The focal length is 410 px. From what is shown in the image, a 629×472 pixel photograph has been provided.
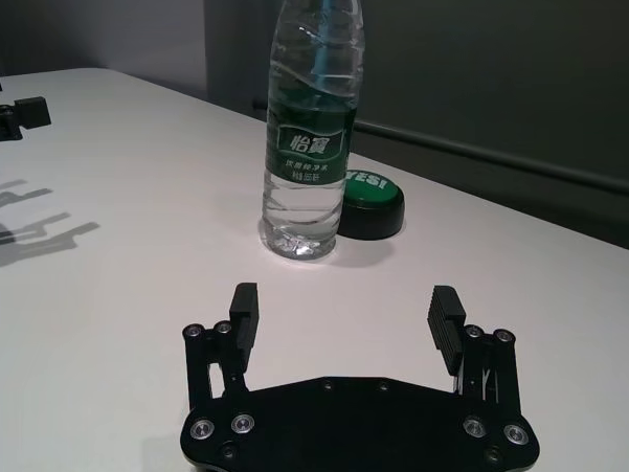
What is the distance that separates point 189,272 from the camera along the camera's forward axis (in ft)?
0.947

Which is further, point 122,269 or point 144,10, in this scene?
point 144,10

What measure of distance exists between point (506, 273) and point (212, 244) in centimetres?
23.3

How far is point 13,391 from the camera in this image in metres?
0.200

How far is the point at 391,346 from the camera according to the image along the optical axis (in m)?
0.251

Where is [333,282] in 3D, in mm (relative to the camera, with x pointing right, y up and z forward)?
(14, -33, 296)

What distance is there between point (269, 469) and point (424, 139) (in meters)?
0.946

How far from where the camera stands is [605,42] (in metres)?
0.738

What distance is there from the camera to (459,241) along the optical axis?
0.361m

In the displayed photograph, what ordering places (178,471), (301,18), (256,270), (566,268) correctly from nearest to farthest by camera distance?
(178,471), (301,18), (256,270), (566,268)

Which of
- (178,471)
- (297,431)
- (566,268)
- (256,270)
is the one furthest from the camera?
(566,268)

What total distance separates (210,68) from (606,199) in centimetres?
82.0

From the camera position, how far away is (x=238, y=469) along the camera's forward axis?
3.55 inches

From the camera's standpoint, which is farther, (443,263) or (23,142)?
(23,142)

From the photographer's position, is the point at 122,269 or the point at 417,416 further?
the point at 122,269

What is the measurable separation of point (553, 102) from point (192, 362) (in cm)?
91.0

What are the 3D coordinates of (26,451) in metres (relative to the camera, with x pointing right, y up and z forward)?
(-0.126, -0.094, 0.177)

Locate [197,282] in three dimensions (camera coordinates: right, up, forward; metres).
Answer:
(-0.080, -0.032, 0.281)

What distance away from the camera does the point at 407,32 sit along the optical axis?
87.7cm

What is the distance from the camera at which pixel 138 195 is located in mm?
369

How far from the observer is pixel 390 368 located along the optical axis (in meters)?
0.237

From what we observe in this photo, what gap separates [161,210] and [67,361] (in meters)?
0.160

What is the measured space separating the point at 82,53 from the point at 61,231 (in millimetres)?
626
